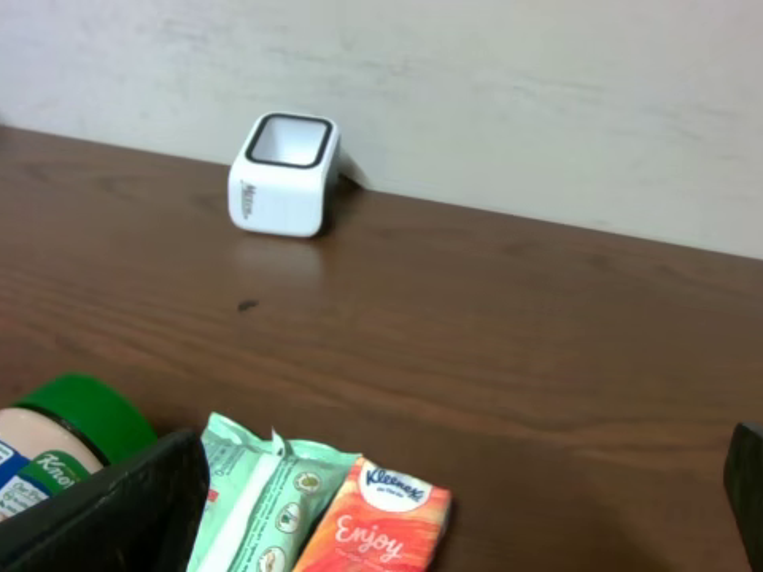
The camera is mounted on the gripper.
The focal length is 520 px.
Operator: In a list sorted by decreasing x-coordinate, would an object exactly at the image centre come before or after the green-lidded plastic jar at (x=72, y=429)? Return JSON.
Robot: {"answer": "before"}
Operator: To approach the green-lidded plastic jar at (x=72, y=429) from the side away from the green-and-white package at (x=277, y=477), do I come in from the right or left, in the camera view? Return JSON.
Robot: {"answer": "left"}
